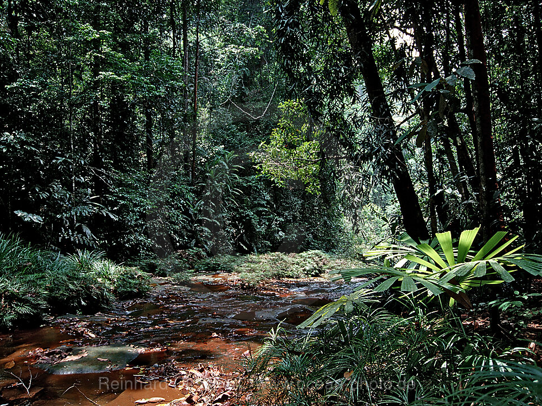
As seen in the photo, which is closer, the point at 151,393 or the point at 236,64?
the point at 151,393

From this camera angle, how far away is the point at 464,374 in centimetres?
154

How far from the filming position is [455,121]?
3.04 m

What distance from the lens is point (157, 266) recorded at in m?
8.57

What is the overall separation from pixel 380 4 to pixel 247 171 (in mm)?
11767

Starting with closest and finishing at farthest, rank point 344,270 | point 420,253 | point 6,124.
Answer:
point 344,270, point 420,253, point 6,124

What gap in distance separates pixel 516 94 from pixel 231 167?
1041 cm

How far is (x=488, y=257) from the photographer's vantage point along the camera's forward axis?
61.9 inches

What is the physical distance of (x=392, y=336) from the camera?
195cm

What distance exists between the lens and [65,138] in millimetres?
7691

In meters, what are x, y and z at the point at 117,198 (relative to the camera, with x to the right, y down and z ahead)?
(-4.04, -0.11, 8.41)

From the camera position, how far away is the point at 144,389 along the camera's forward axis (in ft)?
7.60

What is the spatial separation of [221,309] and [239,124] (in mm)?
11156

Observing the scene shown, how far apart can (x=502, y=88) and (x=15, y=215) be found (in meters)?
7.99

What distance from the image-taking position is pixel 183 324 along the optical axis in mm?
4227

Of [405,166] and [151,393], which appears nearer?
[151,393]

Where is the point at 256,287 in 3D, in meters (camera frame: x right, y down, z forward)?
(-0.31, 1.80, 6.98)

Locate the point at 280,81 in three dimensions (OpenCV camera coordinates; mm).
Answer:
(216, -2805, 7551)

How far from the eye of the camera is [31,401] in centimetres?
208

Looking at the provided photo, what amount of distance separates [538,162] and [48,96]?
8718mm

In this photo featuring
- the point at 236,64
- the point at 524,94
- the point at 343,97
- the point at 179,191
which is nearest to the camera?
the point at 524,94

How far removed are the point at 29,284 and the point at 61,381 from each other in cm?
244

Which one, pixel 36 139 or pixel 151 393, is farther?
pixel 36 139
